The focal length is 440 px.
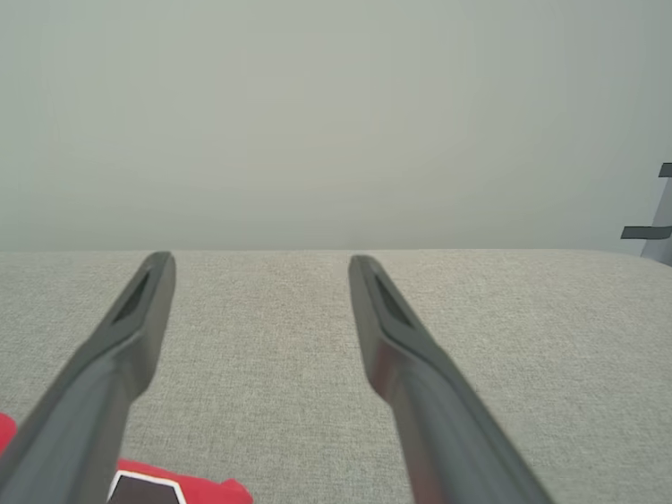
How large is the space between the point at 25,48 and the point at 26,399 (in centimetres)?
54.1

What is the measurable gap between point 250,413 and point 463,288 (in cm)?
22.6

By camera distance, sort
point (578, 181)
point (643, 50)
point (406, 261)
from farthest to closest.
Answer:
1. point (578, 181)
2. point (643, 50)
3. point (406, 261)

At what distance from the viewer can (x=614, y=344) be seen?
35.9 centimetres

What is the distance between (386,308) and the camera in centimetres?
9.3

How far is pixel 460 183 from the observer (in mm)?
660

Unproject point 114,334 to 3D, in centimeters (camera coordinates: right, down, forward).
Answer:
(-4.1, 1.6, 7.6)

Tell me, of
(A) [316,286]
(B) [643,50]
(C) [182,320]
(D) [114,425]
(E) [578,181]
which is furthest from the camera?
(E) [578,181]

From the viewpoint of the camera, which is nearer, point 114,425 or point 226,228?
point 114,425

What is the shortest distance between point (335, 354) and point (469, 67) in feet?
1.42

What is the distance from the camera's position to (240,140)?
620mm

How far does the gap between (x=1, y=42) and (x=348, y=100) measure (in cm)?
51.4

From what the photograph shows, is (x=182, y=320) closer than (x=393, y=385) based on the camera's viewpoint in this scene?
No

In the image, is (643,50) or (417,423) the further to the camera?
(643,50)

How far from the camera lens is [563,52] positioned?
573mm

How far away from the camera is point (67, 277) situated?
1.321 feet

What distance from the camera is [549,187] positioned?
0.67 metres

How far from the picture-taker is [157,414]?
26.5 centimetres

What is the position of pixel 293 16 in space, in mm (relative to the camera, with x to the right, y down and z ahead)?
(-51, -298, 538)

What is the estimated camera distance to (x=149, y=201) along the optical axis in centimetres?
67.1

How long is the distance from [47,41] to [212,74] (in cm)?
24.7

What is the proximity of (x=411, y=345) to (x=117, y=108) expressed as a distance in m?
0.65

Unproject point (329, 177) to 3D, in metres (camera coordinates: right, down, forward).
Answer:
(-0.010, -0.109, 0.653)
